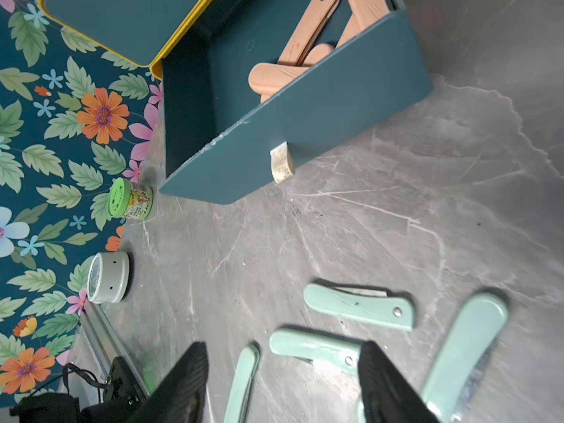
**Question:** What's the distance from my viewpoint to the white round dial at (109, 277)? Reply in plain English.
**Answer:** About 18.6 inches from the camera.

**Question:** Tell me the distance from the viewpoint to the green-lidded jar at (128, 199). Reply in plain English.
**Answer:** Roughly 18.5 inches from the viewpoint.

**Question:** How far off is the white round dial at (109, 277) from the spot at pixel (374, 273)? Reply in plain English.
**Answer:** I get 17.7 inches.

